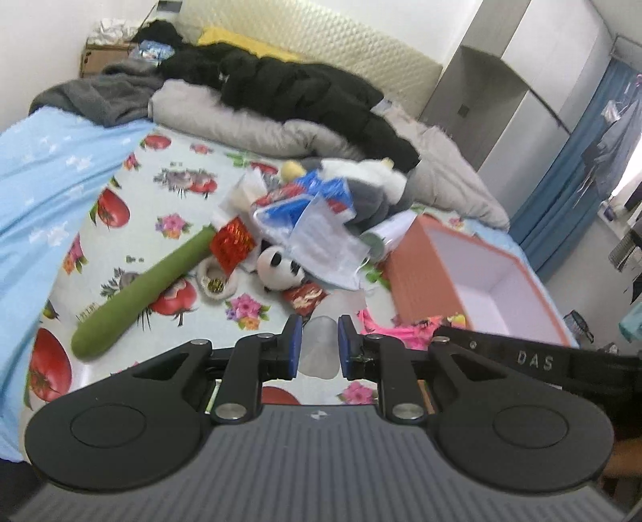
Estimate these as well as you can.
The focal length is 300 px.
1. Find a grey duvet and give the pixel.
x=240, y=120
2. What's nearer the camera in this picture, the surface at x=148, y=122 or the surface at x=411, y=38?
Looks like the surface at x=148, y=122.
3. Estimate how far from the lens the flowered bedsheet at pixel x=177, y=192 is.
Maybe 0.481 m.
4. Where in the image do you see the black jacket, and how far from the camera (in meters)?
x=305, y=92, 0.725 m
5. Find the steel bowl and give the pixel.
No steel bowl in view, so I can't say.
